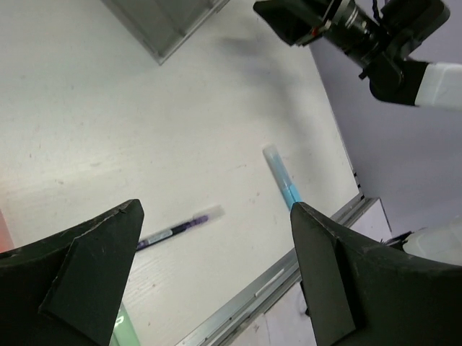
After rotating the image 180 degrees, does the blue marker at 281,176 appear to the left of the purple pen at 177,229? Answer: Yes
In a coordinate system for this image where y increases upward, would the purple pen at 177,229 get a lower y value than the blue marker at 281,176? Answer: Yes
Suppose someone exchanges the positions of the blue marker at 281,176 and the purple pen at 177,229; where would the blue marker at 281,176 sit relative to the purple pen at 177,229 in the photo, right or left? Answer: Left
